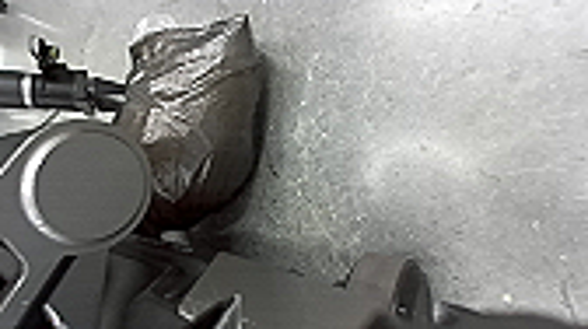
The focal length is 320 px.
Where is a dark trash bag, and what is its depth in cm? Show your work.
Pixel: (194, 78)
Opposite edges: (179, 31), (209, 210)
Size in pixels = sqrt((209 - 179)^2 + (210 - 31)^2) = 181 px
Real size: about 28.6 cm
Depth = focal length * real size / size in pixels = 320 * 28.6 / 181 = 50.6 cm
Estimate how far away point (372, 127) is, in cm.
45.0
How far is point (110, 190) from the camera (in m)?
0.29
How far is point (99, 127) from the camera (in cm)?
29.3
